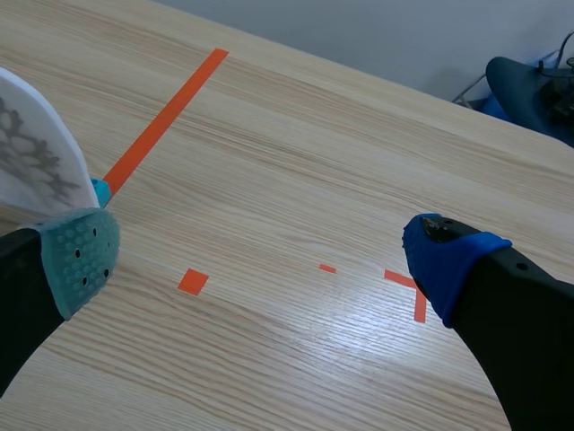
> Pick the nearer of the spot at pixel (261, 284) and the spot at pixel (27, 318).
The spot at pixel (27, 318)
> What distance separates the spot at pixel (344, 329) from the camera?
Roughly 29.6 centimeters
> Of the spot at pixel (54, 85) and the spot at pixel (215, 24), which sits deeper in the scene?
The spot at pixel (215, 24)
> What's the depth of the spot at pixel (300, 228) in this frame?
Roughly 34.4 centimeters
